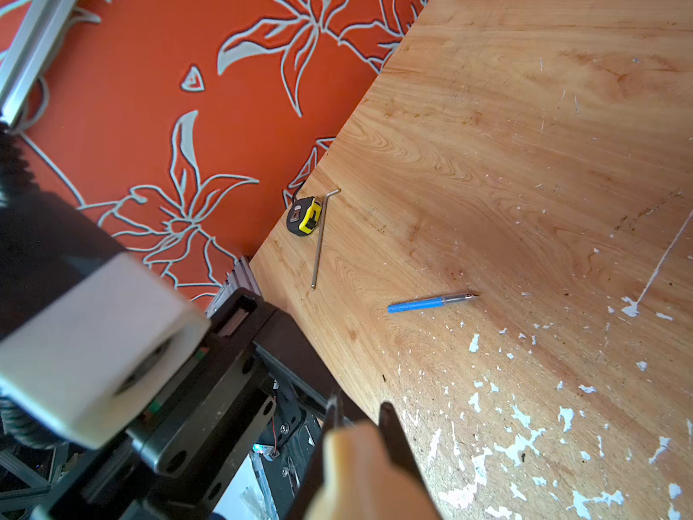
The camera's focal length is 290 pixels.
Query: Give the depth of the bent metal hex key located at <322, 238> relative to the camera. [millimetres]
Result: About 550 mm from the camera.
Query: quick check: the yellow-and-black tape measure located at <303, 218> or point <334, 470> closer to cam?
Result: Point <334, 470>, it seems.
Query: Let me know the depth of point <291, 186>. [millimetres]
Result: 700 mm.
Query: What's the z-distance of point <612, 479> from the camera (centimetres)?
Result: Around 22.5 cm.
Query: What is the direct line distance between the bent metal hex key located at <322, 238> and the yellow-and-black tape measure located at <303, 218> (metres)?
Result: It's about 0.052 m.
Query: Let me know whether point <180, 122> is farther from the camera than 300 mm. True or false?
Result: true
